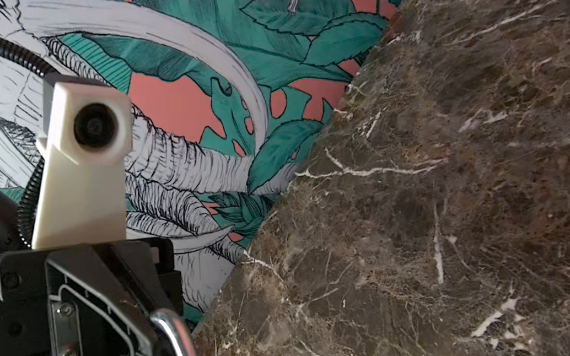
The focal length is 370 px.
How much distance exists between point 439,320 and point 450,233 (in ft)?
0.27

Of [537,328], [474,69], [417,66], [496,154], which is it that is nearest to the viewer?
[537,328]

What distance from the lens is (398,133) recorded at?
532mm

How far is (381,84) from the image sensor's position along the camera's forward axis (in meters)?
0.63

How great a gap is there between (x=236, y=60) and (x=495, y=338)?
0.54 meters

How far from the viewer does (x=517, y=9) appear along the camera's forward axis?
0.50 meters

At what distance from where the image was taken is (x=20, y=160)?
0.55m

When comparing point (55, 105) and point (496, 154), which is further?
point (496, 154)

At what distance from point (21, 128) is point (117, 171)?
505 millimetres

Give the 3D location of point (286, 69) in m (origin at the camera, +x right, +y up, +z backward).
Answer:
(-0.006, 0.177, -0.718)

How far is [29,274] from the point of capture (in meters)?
0.15

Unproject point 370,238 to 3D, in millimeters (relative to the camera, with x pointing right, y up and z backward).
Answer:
(95, -69, -463)

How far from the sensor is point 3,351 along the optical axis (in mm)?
138

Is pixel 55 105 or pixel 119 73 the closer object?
pixel 55 105

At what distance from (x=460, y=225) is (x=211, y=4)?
49.3 cm

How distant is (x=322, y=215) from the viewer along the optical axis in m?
0.56

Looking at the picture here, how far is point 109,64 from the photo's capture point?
59.3 cm

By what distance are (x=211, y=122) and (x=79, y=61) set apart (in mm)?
237

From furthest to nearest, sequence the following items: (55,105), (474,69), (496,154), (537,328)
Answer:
(474,69), (496,154), (537,328), (55,105)

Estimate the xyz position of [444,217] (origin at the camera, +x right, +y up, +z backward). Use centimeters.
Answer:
(14.9, -4.0, -40.6)

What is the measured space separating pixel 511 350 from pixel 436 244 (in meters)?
0.12

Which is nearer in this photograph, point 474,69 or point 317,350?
point 317,350

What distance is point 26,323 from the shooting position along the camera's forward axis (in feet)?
0.48
